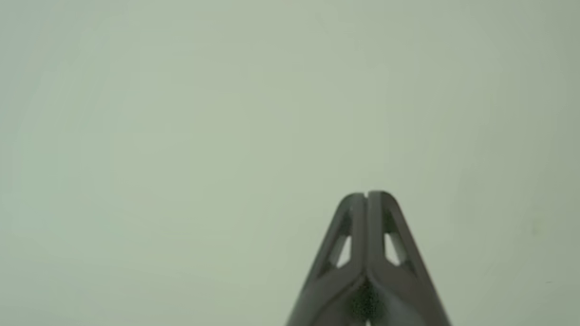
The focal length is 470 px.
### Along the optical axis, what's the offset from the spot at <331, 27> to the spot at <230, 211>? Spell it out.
thirteen centimetres

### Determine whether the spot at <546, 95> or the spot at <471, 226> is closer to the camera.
the spot at <546, 95>

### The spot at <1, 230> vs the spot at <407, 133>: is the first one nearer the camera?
nope

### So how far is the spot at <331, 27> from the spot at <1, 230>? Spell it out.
fifty-five centimetres

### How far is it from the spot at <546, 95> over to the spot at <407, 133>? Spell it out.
eighteen centimetres

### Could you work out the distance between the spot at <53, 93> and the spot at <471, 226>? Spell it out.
fifty-eight centimetres

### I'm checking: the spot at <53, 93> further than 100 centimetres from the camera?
nope

